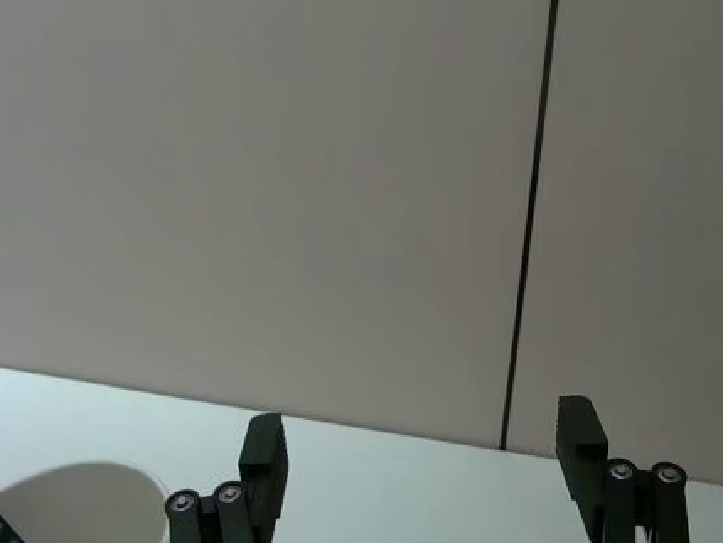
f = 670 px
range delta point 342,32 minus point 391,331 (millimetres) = -77
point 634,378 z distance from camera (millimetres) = 406
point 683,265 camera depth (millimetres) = 366
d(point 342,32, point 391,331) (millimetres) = 190
